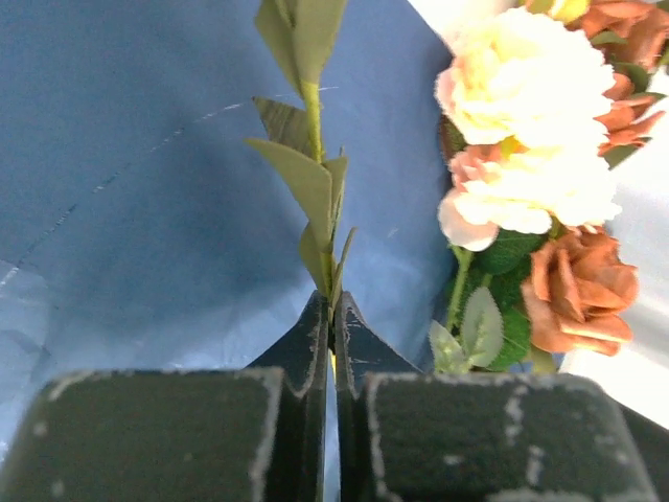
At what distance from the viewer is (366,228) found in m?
0.167

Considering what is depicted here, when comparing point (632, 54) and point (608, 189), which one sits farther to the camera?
point (632, 54)

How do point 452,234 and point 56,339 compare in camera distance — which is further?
point 452,234

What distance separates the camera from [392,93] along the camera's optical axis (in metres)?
0.153

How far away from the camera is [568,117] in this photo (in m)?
0.151

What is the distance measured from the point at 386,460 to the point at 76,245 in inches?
3.84

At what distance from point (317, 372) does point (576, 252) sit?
0.150m

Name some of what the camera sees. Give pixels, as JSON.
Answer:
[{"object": "stem", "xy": [310, 105]}]

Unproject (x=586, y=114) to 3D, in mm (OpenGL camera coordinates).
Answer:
(95, 53, -154)

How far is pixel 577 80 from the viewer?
0.147m

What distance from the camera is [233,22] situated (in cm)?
10.7

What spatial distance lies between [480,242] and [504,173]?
0.034 metres

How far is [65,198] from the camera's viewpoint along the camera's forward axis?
0.309 ft

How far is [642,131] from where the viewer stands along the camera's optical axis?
0.190 meters

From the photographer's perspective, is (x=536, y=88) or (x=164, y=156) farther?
(x=536, y=88)

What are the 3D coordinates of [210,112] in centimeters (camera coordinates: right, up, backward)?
(-3.5, 3.8, -11.0)

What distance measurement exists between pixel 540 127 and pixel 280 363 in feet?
0.427

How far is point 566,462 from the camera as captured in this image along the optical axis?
30 millimetres
